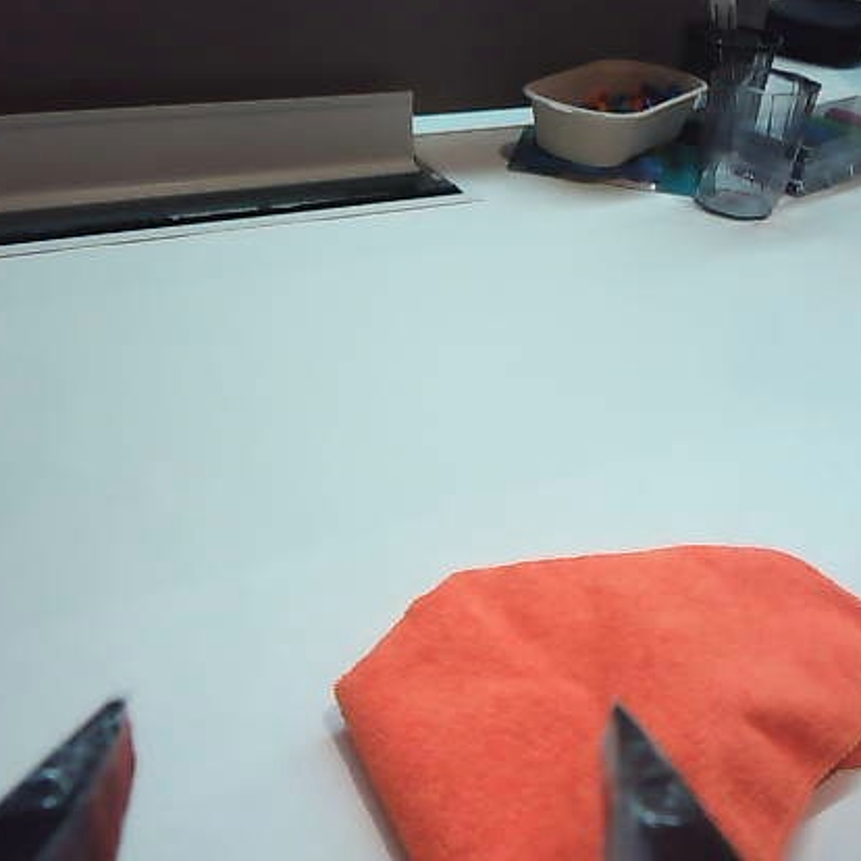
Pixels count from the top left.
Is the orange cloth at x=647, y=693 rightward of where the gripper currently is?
yep
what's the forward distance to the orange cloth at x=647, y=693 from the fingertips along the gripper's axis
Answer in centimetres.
The orange cloth at x=647, y=693: 15.8 centimetres.
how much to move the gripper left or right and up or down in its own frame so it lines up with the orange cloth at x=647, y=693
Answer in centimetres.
Move the gripper 7.1 centimetres right and 16.9 centimetres down.
